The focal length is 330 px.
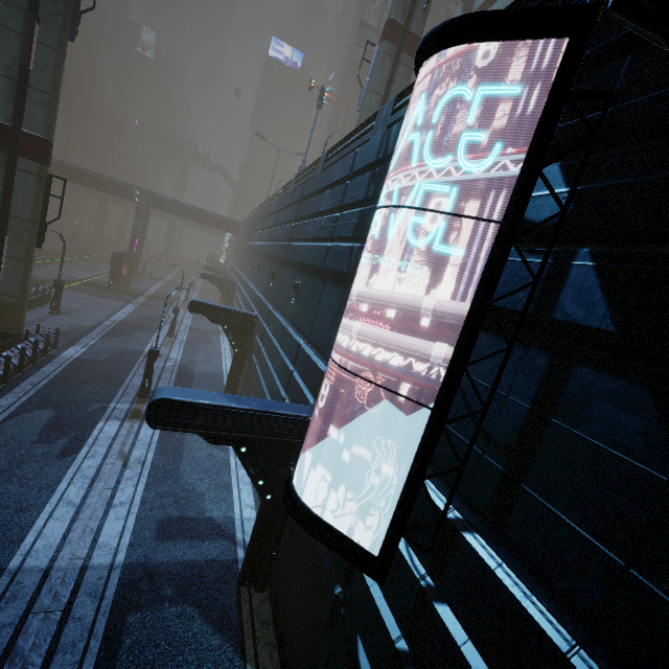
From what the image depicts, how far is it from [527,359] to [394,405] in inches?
98.1

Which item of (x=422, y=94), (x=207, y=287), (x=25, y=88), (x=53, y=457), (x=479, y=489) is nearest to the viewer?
(x=479, y=489)

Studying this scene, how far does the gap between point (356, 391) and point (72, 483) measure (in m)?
9.40

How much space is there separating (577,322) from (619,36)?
2906 millimetres

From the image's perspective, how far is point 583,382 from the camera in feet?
10.2

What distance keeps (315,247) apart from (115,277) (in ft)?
120

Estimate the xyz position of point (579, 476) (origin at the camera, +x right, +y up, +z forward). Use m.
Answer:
(2.18, -1.26, 2.98)

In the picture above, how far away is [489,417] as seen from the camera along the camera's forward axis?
395 cm

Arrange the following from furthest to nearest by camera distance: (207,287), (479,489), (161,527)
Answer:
(207,287)
(161,527)
(479,489)

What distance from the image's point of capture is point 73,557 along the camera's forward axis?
26.2 ft

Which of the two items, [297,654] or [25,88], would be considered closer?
[297,654]

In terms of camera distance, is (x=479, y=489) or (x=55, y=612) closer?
(x=479, y=489)

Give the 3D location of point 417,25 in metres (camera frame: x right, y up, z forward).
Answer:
(4.58, 17.03, 18.44)

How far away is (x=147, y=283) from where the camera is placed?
46531mm

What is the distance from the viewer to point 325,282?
10.3 metres

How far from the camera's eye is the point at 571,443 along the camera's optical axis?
3.10 metres

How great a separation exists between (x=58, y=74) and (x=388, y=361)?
62.7 feet

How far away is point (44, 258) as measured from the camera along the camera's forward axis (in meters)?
44.0

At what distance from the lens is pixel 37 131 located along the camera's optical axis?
14.4 meters

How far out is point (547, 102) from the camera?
11.1ft

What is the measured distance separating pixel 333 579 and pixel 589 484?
4829 mm

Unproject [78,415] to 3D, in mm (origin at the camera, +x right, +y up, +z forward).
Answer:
(-10201, -3234, 13352)
